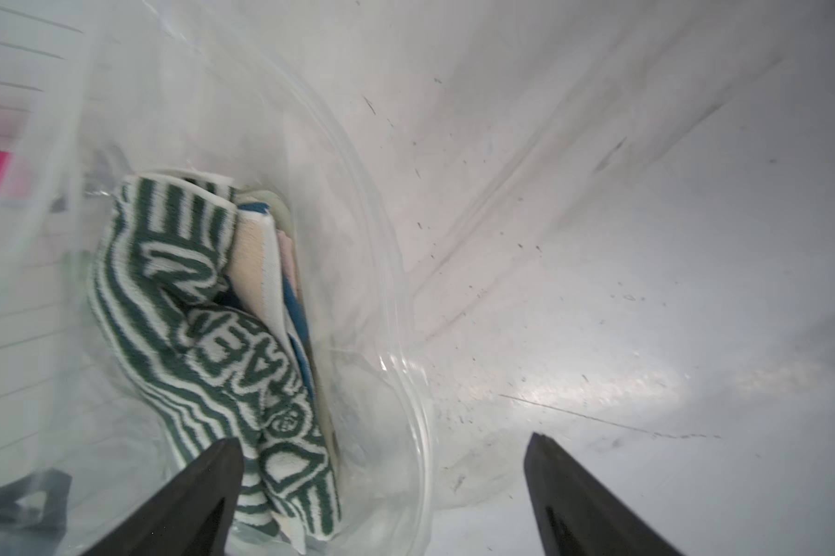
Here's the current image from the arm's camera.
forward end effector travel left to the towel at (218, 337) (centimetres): 12.2
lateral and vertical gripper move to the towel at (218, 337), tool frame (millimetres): left: 122, down: 49
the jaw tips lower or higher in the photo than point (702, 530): higher
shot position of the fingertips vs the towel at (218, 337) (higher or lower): lower
